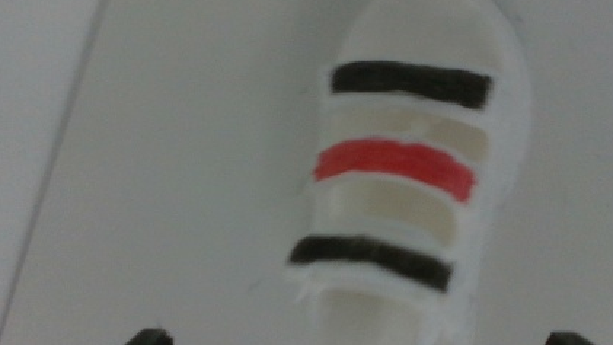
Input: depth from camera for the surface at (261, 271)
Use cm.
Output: Approximately 23.3cm
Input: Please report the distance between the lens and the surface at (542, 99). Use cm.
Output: Approximately 18.8cm
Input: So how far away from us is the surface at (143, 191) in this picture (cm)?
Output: Approximately 25.0cm
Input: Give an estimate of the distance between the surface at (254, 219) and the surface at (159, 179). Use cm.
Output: Approximately 4.1cm
